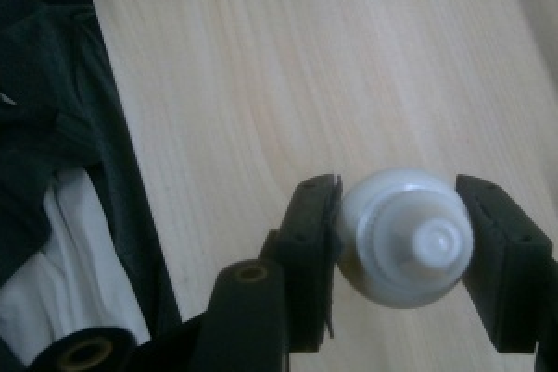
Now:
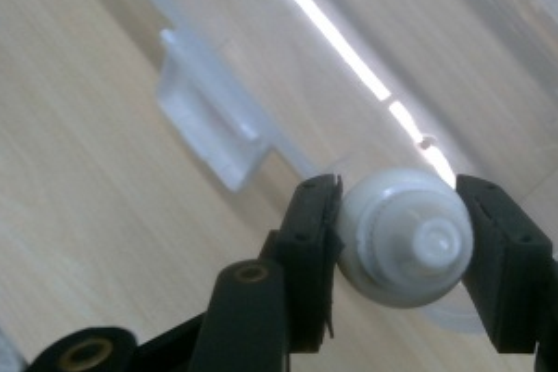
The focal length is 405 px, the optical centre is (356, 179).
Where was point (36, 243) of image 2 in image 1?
hidden
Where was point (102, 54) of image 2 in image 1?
[489, 44]
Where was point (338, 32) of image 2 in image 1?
out of view
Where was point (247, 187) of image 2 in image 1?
out of view
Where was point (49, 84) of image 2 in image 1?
[401, 56]
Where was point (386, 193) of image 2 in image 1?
moved
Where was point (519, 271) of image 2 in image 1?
on the gripper
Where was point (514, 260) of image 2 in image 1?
on the gripper
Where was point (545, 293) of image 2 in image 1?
on the gripper
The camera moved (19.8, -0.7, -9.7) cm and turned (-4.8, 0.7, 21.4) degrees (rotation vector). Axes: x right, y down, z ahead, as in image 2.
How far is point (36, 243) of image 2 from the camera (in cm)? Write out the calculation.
In image 1: hidden, so can't triangulate
Depth ≈ 25.8 cm
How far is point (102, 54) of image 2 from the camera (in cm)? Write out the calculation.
In image 1: (489, 44)
Lens distortion: small
Without the rotation = (489, 44) rotated by (4.8, -0.7, -21.4) degrees = (422, -34)
Disparity in x = 422 - 102 = 320 px
Pixels from centre = 422 - 356 = 66 px
Depth = (focal length * move right - pixels from centre * move ahead) / disparity = (405 * 19.8 - 66 * (-9.7)) / 320 = (8019 - (-640.2)) / 320 = 8659.2 / 320 = 27.1 cm
